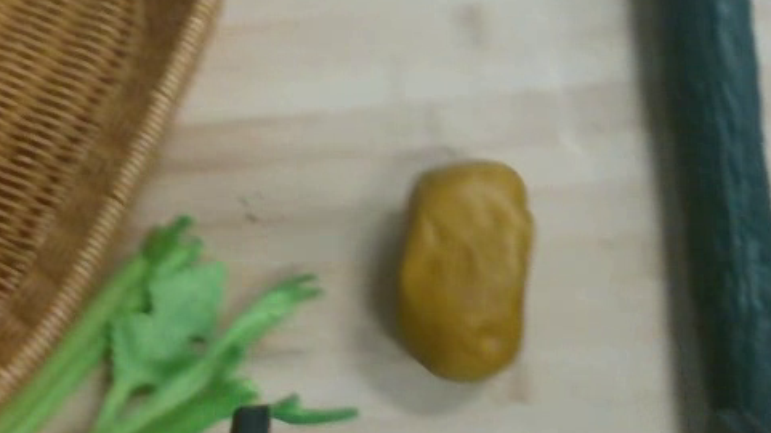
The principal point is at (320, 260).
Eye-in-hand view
Relative to the camera, where is the yellow-brown potato? Axes are x right, y down, z forward; units are centimetres.
=> 6.0, -1.5, 38.3
